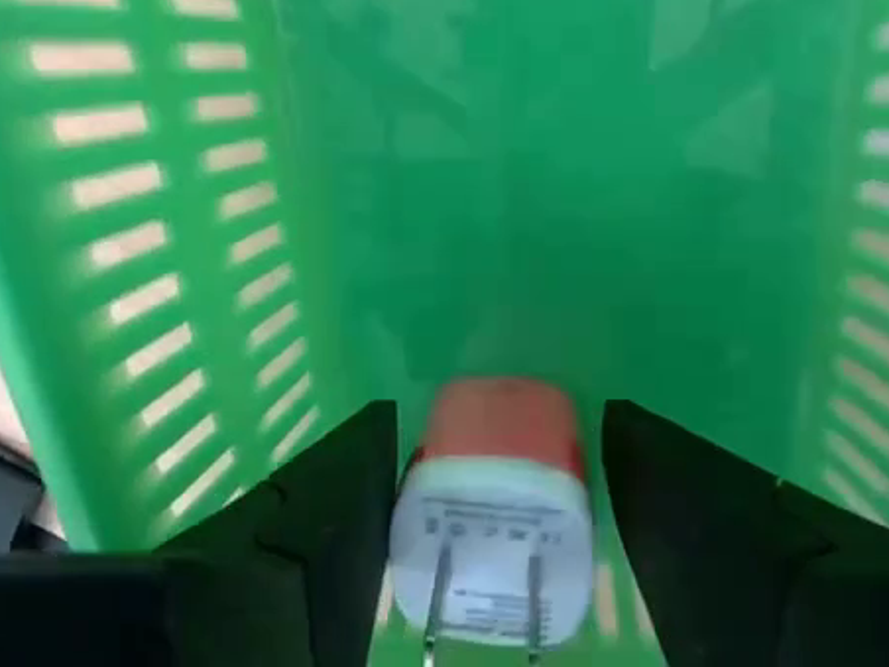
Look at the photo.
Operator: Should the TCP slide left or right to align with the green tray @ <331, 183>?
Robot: left
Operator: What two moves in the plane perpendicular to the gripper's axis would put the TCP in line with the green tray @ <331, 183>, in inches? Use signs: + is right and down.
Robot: -1.2, -1.5
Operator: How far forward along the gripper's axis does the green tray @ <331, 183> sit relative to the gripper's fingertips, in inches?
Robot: 0.9
